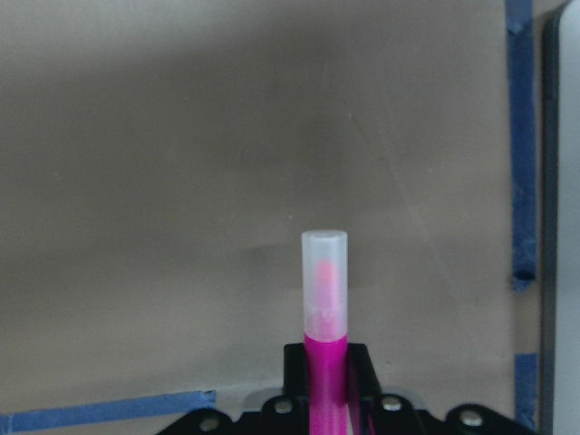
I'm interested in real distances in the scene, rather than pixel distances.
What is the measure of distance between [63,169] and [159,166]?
1.48 inches

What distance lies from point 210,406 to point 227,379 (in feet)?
0.052

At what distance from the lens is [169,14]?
151 millimetres

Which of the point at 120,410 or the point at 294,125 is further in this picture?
the point at 120,410

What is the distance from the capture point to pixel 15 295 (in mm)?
175

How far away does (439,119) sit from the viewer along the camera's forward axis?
15.9 cm

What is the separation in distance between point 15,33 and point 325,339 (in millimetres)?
157

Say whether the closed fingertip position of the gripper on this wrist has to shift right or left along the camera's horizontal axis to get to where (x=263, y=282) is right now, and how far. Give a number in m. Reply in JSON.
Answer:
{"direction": "left", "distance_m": 0.024}

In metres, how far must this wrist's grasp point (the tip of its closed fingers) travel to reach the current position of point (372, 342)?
0.029

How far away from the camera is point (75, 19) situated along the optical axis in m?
0.152

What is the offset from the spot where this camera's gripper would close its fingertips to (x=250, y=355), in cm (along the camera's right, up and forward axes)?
(-3.0, -0.1, 2.0)

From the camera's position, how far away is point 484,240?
169 mm

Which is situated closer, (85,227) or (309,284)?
(309,284)

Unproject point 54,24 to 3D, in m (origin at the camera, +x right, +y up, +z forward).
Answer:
(-0.086, 0.071, 0.152)

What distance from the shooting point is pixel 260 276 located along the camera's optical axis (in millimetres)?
173

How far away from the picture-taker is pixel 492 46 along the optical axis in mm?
153

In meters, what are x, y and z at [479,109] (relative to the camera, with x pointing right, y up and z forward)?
(0.070, 0.041, 0.158)

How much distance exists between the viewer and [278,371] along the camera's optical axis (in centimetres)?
18.2

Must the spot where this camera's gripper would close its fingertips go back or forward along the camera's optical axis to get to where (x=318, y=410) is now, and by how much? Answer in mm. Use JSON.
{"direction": "back", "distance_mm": 49}

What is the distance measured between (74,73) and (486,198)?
164 mm

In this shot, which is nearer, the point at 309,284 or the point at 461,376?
the point at 309,284

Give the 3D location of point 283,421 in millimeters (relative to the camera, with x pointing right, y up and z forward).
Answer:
(-2, -52, 107)

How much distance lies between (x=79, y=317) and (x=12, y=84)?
9.5 centimetres

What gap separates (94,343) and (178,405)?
0.045 metres

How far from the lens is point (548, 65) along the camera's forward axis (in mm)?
150
